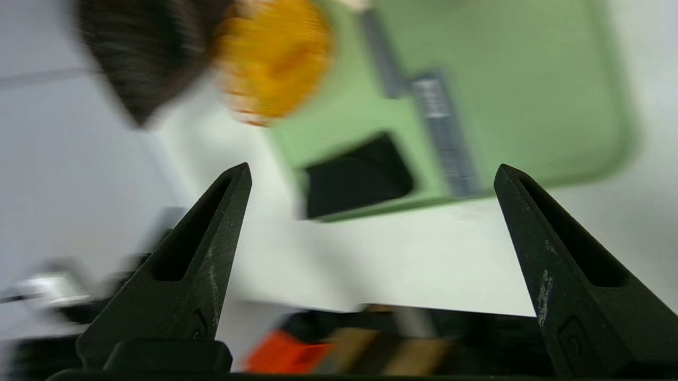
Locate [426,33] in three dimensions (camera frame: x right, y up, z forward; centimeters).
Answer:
(7.6, 14.4, 30.6)

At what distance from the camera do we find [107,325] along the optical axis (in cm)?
6.9

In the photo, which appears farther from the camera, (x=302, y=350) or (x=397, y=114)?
(x=302, y=350)

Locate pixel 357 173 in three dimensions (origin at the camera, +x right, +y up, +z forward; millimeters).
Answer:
(17, 22, 372)

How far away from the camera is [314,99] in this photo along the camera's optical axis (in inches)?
16.56

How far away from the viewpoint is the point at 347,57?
14.51 inches

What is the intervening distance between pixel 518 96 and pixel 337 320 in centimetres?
44.3

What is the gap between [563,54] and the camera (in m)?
0.251

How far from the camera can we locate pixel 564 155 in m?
0.273

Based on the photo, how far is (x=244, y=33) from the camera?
1.269 feet

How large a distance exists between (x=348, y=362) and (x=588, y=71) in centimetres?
44.7

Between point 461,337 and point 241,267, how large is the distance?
1.533ft

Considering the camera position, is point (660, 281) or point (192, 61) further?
point (192, 61)

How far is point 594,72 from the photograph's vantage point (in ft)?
0.798

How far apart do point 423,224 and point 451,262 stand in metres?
0.052

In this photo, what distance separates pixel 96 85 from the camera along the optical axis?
741mm

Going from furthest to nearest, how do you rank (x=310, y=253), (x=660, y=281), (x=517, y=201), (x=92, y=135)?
1. (x=92, y=135)
2. (x=310, y=253)
3. (x=660, y=281)
4. (x=517, y=201)

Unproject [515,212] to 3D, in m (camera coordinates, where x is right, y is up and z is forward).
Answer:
(0.059, -0.006, 0.117)

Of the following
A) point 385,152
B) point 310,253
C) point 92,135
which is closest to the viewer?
point 385,152

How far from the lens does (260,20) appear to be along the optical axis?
36.7 cm

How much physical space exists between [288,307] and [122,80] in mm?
491

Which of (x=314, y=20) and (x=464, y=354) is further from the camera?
(x=464, y=354)

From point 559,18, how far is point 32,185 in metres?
0.833
